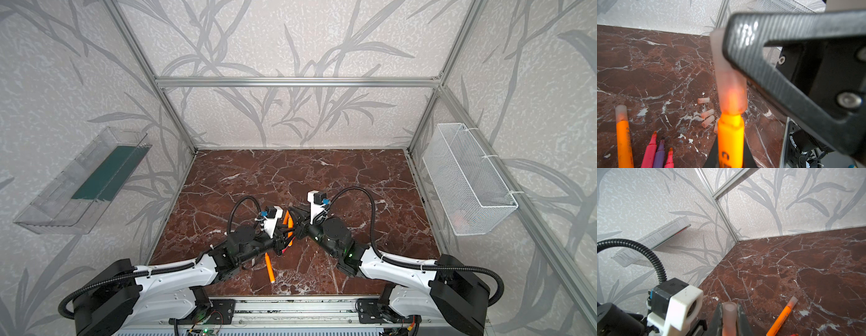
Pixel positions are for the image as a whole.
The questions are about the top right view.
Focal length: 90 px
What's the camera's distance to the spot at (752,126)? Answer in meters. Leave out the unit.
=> 0.333
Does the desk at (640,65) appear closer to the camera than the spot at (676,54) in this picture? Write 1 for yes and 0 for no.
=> 1
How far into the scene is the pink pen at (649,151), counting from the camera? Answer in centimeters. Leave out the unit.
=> 16.9
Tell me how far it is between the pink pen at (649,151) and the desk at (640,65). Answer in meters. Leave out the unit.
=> 0.246
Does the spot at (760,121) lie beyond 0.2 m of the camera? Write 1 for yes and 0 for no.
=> 1
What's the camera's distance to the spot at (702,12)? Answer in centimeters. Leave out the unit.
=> 61.1
